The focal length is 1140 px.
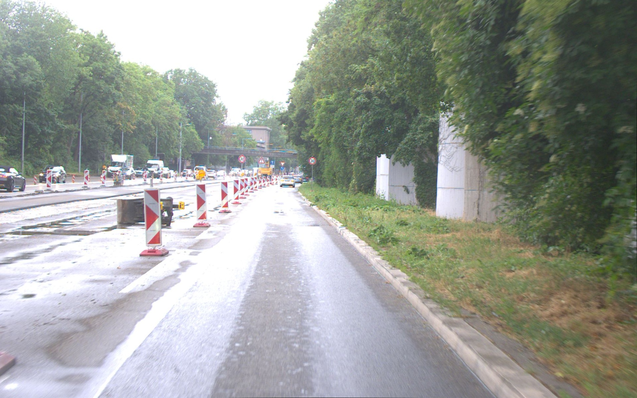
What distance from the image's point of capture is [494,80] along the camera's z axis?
32.5 feet

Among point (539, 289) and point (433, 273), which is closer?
point (539, 289)

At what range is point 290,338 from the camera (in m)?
10.6

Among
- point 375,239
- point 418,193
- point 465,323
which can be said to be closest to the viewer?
point 465,323

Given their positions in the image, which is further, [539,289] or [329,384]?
[539,289]

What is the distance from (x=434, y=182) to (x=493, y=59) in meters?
36.7

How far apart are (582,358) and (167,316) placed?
5138 millimetres

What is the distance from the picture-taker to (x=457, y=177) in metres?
38.6

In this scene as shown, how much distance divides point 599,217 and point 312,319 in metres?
4.39

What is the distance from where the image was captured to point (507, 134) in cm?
1217

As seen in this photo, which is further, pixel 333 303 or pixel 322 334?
pixel 333 303

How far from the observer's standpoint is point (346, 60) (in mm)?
55883

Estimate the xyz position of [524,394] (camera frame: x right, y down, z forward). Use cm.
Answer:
(134, 128, 734)

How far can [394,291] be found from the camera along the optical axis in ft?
49.2

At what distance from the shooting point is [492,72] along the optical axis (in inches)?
388

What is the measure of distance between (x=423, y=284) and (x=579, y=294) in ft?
8.54

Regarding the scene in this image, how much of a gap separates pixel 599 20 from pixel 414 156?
37246 mm

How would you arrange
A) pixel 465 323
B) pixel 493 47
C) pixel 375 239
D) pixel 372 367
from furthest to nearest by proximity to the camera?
1. pixel 375 239
2. pixel 465 323
3. pixel 493 47
4. pixel 372 367

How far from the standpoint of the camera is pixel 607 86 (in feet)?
27.0

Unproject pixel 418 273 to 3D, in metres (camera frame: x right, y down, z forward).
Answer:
(1.46, 1.11, 16.18)

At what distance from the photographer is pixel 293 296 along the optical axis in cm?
1440

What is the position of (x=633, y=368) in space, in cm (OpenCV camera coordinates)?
(224, 122, 802)

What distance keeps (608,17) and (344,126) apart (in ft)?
216
